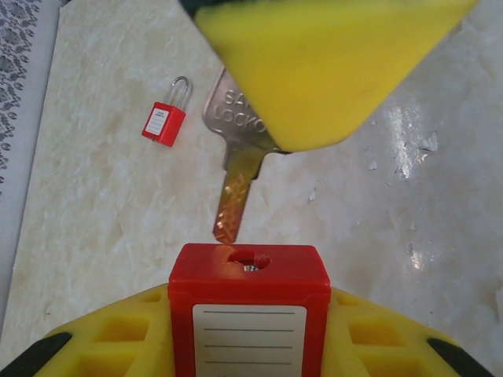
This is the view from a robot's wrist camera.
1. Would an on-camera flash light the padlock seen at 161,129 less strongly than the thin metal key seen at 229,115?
yes
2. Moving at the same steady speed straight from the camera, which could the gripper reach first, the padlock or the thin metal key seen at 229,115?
the thin metal key
